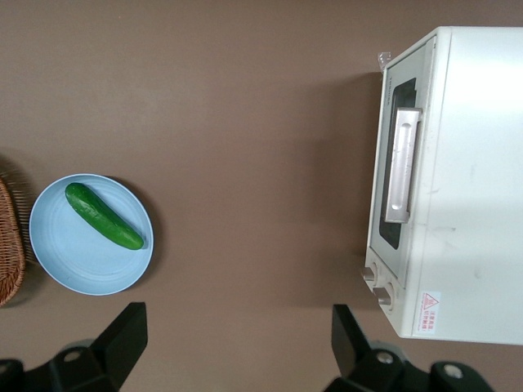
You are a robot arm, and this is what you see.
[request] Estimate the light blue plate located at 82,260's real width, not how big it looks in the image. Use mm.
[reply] around 227 mm
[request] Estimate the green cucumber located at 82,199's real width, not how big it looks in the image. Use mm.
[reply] around 42 mm
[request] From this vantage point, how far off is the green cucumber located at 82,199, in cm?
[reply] around 53.8 cm
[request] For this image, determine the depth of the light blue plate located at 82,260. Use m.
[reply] around 0.589 m
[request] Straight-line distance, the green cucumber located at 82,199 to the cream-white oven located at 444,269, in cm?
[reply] around 55.5 cm
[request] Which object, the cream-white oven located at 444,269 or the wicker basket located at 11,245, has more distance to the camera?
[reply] the wicker basket
